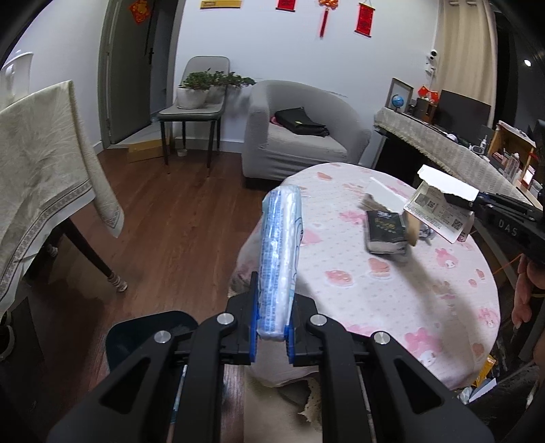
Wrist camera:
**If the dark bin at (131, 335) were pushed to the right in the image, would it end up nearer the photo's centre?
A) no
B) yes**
B

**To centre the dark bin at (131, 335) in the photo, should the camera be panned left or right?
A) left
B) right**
A

